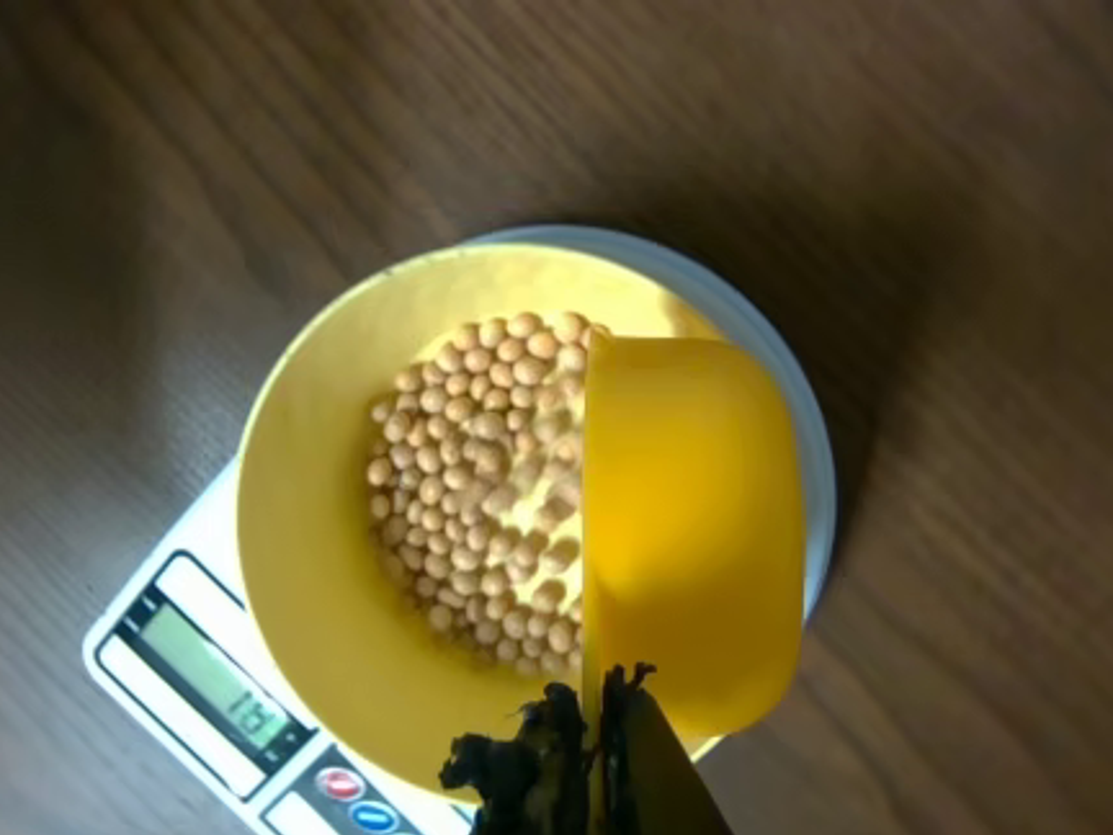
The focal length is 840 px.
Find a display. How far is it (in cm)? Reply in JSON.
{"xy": [199, 661], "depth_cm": 25.3}
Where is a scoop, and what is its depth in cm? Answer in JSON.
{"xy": [691, 498], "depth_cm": 11.4}
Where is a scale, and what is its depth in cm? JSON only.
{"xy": [359, 828], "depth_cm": 25.7}
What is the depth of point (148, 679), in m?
0.26
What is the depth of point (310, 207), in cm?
24.8
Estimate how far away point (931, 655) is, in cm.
24.9
